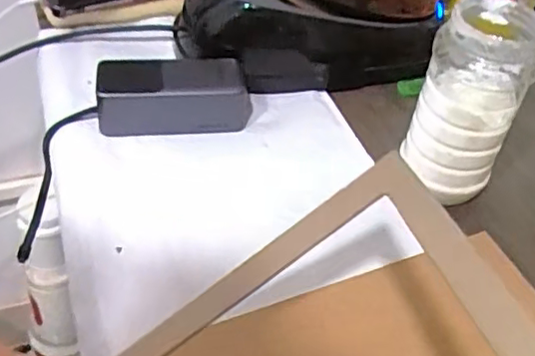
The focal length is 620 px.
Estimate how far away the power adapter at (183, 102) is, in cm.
56.7
